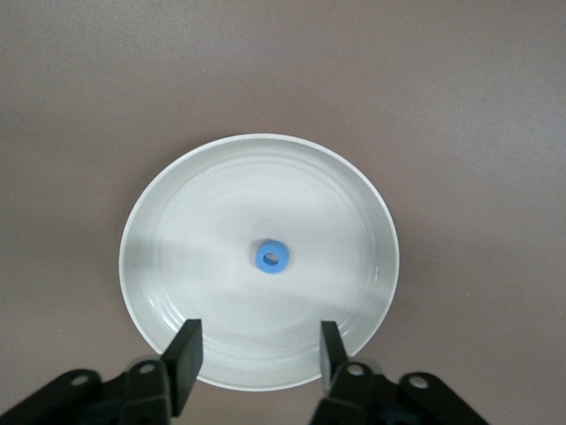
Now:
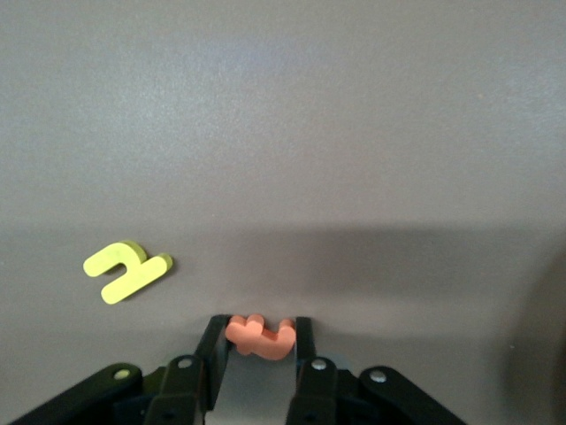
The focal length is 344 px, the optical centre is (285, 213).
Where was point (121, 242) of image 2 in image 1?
out of view
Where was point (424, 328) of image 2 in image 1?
[66, 184]
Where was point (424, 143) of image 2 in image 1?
[81, 64]
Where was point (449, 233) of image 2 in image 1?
[89, 127]
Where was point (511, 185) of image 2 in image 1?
[133, 108]
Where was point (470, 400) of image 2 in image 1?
[89, 235]
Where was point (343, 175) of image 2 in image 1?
[22, 67]
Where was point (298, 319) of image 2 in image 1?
on the gripper
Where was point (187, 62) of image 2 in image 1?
out of view
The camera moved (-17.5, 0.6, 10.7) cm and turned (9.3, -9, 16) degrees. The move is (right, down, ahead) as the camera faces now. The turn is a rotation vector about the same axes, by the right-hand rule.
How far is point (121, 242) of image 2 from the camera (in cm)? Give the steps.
Same point in image 1: out of view, so can't triangulate
Estimated depth ≈ 15.4 cm
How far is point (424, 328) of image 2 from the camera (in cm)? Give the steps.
Same point in image 1: (66, 184)
Lens distortion: small
Without the rotation = (66, 184) rotated by (-9.3, 9, -16) degrees = (141, 290)
Disparity in x = 141 - 424 = -283 px
Pixels from centre = 141 - 285 = -144 px
Depth = (focal length * move right - pixels from centre * move ahead) / disparity = (344 * (-17.5) - (-144) * 10.7) / (-283) = (-6020 - (-1540.8)) / (-283) = -4479.2 / (-283) = 15.8 cm
